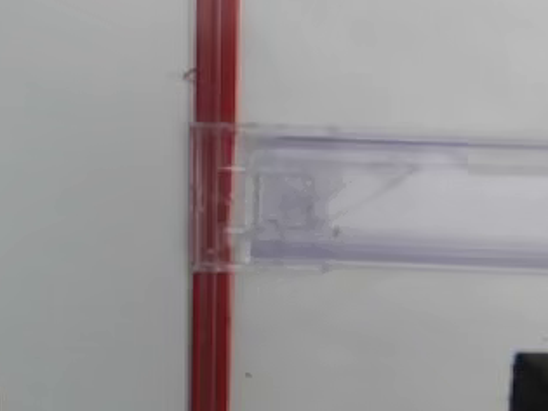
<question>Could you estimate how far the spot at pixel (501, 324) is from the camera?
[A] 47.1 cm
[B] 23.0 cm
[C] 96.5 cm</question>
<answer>[B]</answer>
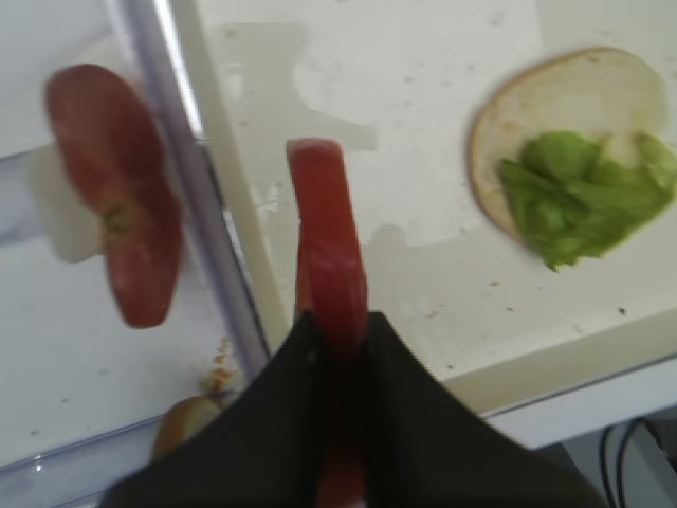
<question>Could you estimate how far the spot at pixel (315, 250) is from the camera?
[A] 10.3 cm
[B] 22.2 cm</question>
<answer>[A]</answer>
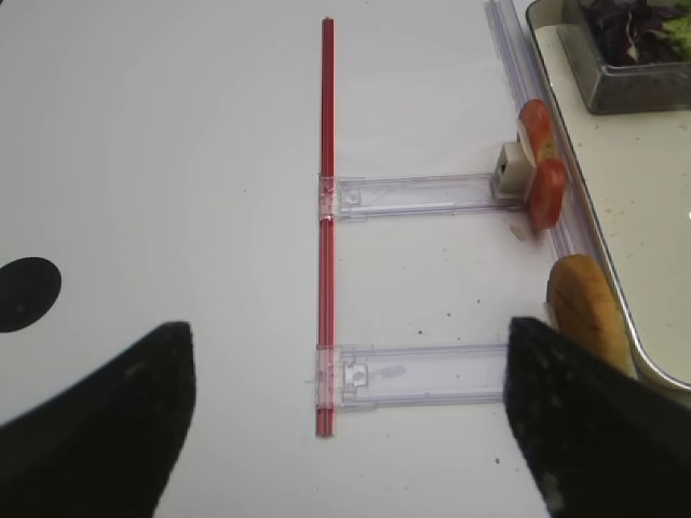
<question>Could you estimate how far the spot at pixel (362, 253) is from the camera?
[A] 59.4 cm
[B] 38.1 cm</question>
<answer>[B]</answer>
